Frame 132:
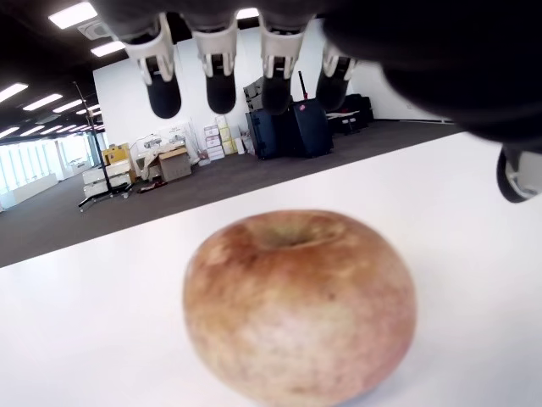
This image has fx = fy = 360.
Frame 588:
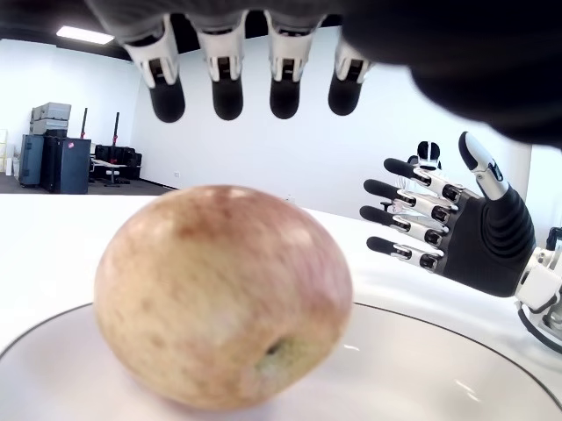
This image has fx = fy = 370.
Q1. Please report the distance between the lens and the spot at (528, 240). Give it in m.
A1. 0.209 m.

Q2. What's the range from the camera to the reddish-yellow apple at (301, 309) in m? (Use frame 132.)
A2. 0.087 m.

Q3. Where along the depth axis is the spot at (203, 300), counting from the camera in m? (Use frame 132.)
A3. 0.099 m.

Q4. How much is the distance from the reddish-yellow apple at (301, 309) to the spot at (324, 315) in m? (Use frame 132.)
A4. 0.006 m.

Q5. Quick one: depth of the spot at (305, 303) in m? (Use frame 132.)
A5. 0.087 m.

